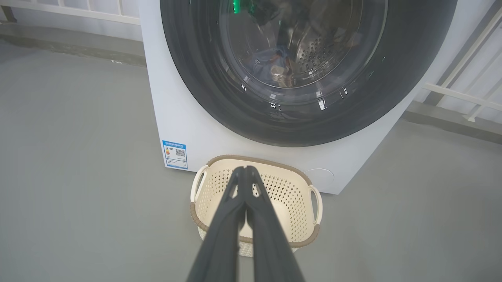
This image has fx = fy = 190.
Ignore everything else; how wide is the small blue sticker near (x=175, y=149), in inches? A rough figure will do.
~3 in
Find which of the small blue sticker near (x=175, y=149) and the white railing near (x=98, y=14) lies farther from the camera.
The white railing
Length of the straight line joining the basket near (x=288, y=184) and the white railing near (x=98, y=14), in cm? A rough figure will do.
~126 cm
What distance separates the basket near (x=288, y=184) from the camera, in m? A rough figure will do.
~0.55 m
